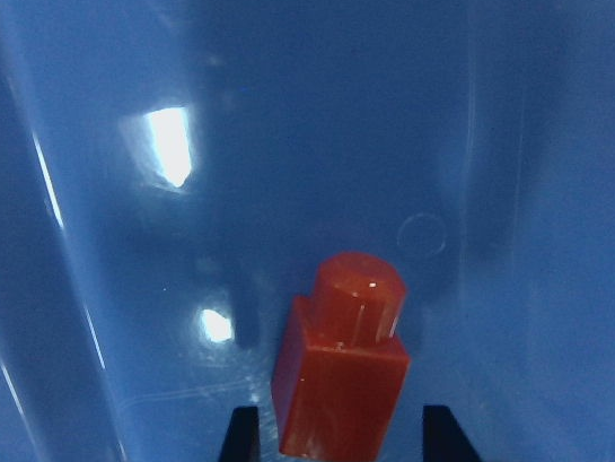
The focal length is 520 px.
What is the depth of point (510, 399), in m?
0.197
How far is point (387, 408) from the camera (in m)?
0.150
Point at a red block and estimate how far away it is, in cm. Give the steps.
Pixel: (343, 363)
Edges: (316, 459), (372, 256)
Apparent size = sqrt((372 - 316)^2 + (459 - 256)^2) = 211 px
Physical size: about 6.2 cm
Depth = focal length * physical size / apparent size = 520 * 6.2 / 211 = 15.3 cm
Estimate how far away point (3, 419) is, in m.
0.140
